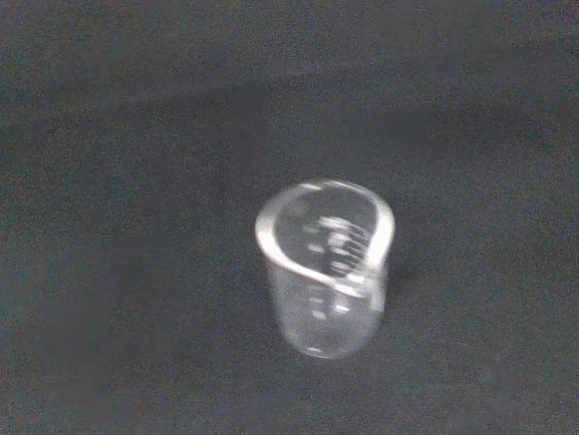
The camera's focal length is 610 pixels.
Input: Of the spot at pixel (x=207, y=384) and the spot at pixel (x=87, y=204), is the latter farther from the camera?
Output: Yes.
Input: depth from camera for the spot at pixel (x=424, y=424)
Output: 276 mm.
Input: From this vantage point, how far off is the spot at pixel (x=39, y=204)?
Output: 387 mm.
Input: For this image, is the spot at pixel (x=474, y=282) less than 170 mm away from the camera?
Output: No.
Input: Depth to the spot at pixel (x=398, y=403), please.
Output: 283 mm.
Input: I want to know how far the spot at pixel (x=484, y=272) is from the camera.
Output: 326 mm.
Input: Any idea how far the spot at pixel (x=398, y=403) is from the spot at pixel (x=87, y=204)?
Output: 224 mm.
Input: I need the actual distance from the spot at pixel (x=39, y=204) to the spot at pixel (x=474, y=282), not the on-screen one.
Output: 266 mm.
